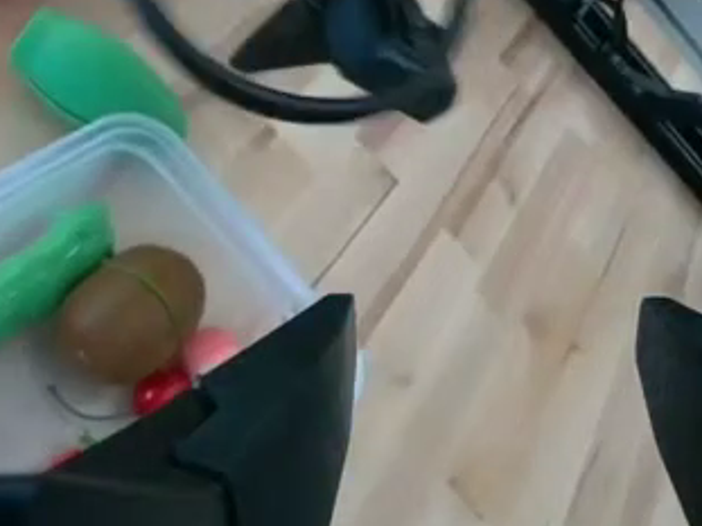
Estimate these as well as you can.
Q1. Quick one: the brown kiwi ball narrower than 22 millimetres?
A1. No

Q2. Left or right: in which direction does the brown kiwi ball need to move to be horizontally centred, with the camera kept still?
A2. right

